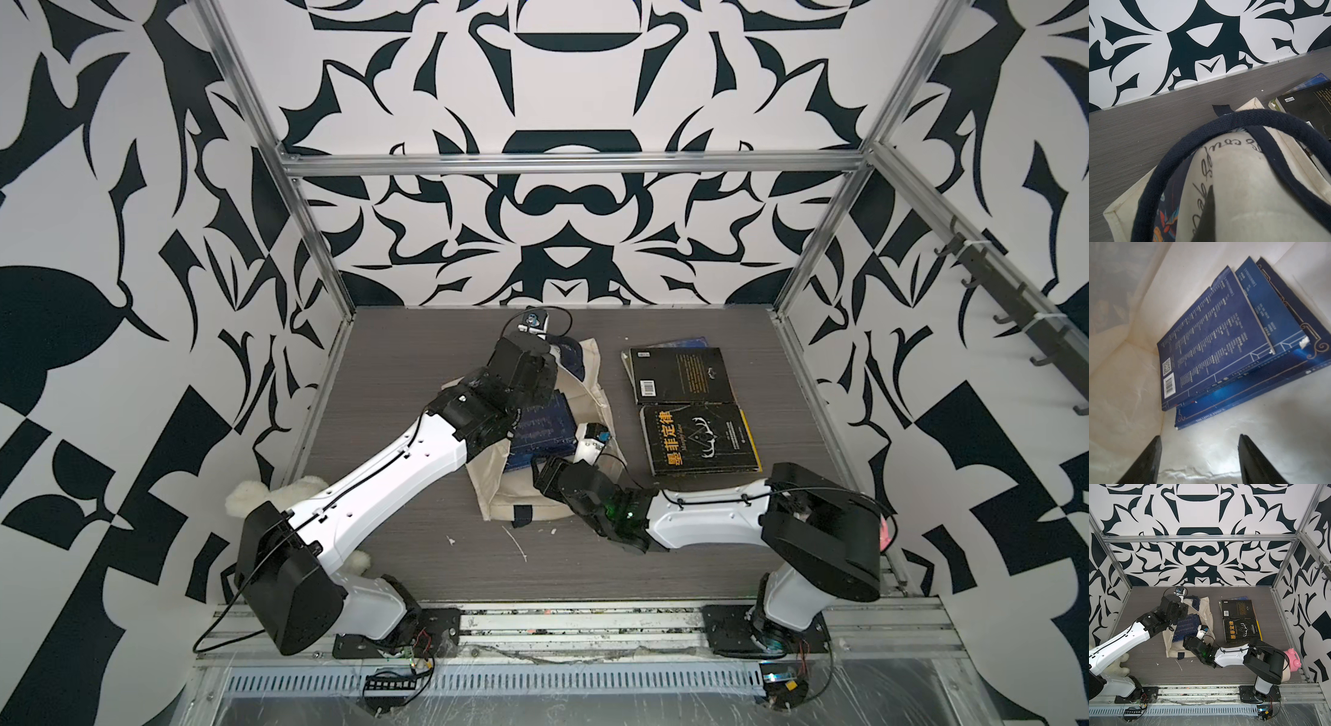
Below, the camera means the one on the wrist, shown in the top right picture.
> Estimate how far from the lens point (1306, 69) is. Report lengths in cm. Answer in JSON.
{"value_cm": 50.7}
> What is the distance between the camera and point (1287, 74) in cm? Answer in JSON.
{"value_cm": 50.5}
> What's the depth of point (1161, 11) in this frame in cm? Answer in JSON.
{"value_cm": 35.7}
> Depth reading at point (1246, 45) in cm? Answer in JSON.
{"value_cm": 48.9}
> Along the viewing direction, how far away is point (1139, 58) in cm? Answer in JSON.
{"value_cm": 43.6}
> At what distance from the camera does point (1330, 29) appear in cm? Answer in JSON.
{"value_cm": 52.3}
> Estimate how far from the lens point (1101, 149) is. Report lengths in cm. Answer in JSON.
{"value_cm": 42.9}
